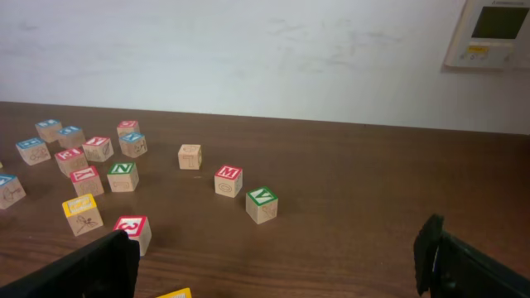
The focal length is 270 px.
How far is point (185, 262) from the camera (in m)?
0.283
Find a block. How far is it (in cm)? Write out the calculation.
Location: (81, 212)
Opposite edges: (76, 198), (89, 231)
Size in the image = sqrt((89 - 76)^2 + (231 - 198)^2) = 35 px
Real size: about 4.2 cm
Depth = focal length * real size / size in the image = 270 * 4.2 / 35 = 32.4 cm
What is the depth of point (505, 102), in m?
0.572
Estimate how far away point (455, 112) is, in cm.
59.1
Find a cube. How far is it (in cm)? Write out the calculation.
Location: (262, 199)
Opposite edges: (255, 189), (268, 219)
Size in the image = sqrt((268 - 255)^2 + (219 - 189)^2) = 33 px
Real size: about 4.0 cm
Depth = focal length * real size / size in the image = 270 * 4.0 / 33 = 32.7 cm
